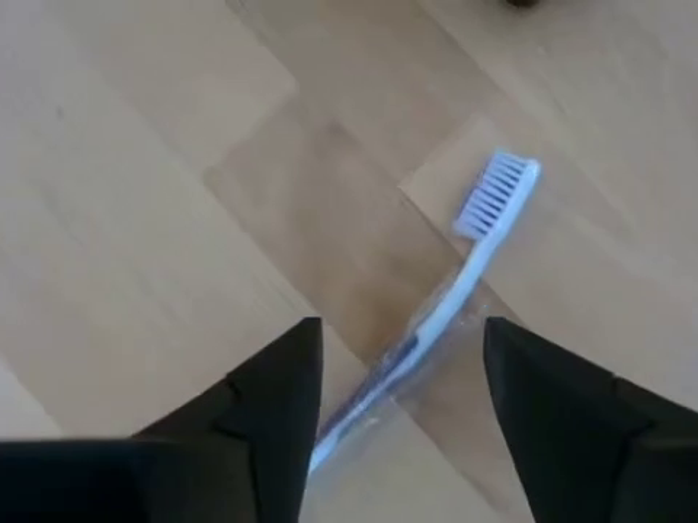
Prompt: Give the straight-line distance between the toothbrush and the tool tip. Round it.
Response: about 6 centimetres

